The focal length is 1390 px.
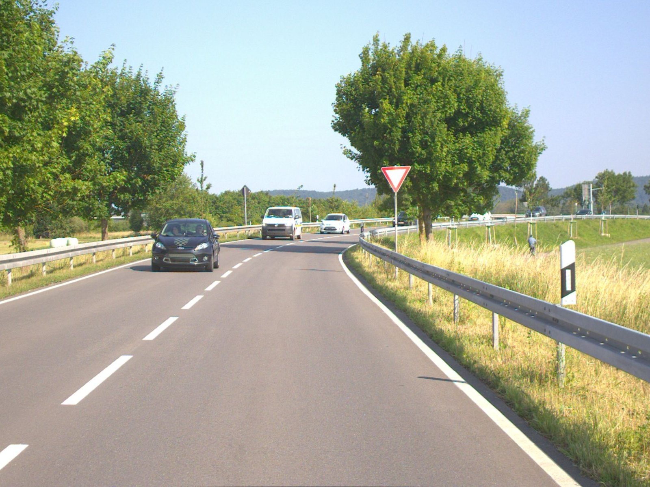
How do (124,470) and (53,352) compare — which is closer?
(124,470)

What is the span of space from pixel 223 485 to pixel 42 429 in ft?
8.05

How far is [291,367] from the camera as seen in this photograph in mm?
14083

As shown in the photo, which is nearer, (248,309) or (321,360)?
(321,360)

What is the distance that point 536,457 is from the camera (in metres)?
8.95

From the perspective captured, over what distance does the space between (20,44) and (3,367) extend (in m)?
20.2

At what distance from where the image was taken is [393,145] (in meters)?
56.7

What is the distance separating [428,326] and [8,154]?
15.1 meters

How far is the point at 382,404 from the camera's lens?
11447 millimetres

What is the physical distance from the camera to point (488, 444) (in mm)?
9434

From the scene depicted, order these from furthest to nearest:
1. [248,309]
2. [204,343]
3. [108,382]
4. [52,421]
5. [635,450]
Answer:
[248,309], [204,343], [108,382], [52,421], [635,450]

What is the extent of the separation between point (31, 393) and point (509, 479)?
5.16 metres

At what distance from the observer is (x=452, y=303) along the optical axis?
23861mm

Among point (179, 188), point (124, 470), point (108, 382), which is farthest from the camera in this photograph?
point (179, 188)

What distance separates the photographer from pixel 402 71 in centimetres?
5744

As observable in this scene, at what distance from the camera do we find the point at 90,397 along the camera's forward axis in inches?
454

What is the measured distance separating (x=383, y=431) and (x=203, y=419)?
140 centimetres

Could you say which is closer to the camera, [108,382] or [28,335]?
[108,382]

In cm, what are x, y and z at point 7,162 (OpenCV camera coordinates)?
(-717, -181, 3134)

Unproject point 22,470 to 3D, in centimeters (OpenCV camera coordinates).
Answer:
(-179, 134, 821)

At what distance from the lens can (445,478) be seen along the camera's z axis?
817cm

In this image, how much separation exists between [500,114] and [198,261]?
71.9 ft

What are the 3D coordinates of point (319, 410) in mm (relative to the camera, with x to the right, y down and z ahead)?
(-42, 1303, 10895)
